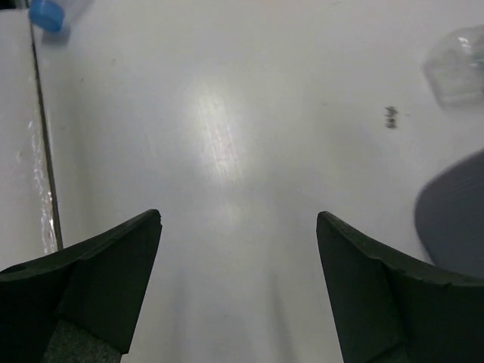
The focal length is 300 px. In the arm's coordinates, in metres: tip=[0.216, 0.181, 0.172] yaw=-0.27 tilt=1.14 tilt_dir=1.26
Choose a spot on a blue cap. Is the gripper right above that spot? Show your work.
Blue cap: at (46, 14)
Where the gripper would land: (230, 239)
Error right in the picture ≈ -0.208 m
Error up in the picture ≈ 0.239 m
Picture right, in the arm's axes = (cos(yaw), sin(yaw)) = (cos(-0.27), sin(-0.27)) = (0.964, -0.267)
Picture up, in the arm's axes = (-sin(yaw), cos(yaw)) = (0.267, 0.964)
Move = error right × picture right + error up × picture up = -0.208 × (0.964, -0.267) + 0.239 × (0.267, 0.964) = (-0.137, 0.286) m
Goal = tip + move = (0.216, 0.181) + (-0.137, 0.286) = (0.079, 0.467) m
Length of the move = √((-0.137)² + 0.286²) = 0.317 m
Lined up (within 0.02 m)? 0.317 ≥ 0.02, so no
